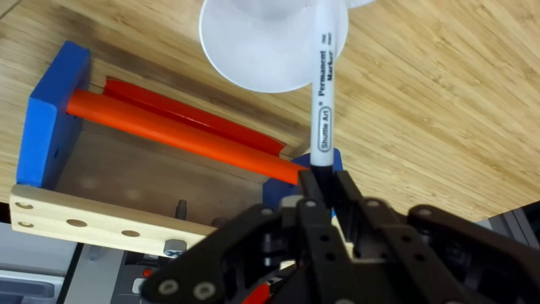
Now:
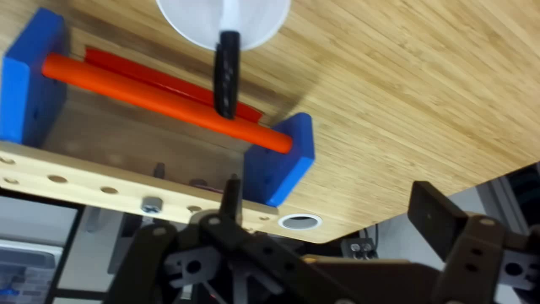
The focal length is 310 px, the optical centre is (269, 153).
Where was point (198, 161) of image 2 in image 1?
[216, 194]
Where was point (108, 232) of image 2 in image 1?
[112, 259]
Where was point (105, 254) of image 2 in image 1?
[107, 284]
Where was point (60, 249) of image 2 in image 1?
[61, 279]
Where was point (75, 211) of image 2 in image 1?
hidden
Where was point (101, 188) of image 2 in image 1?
[122, 231]
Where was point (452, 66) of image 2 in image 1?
[484, 100]
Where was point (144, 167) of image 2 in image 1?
[162, 202]
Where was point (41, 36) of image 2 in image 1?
[69, 74]
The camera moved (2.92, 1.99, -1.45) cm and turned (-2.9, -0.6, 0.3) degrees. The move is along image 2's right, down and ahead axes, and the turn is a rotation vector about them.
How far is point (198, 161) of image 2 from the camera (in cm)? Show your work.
Same point in image 1: (216, 194)
Lens distortion: small
Corrected for the turn = (216, 194) rotated by (2.9, 0.6, -0.3) degrees = (220, 178)
Disparity in x = 220 - 198 = 22 px
Pixels from centre = 220 - 269 = -49 px
Depth = (focal length * move right - pixels from centre * move ahead) / disparity = (310 * 2.92 - (-49) * (-1.45)) / 22 = (905.2 - 71.05) / 22 = 834.15 / 22 = 37.9 cm
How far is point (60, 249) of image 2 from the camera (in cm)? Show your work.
Same point in image 1: (61, 279)
Lens distortion: small
Corrected for the turn = (61, 279) rotated by (2.9, 0.6, -0.3) degrees = (70, 261)
Disparity in y = 261 - 249 = 12 px
Pixels from centre = 261 - 153 = 108 px
Depth = (focal length * move down - pixels from centre * move ahead) / disparity = (310 * 1.99 - 108 * (-1.45)) / 12 = (616.9 - (-156.6)) / 12 = 773.5 / 12 = 64.5 cm
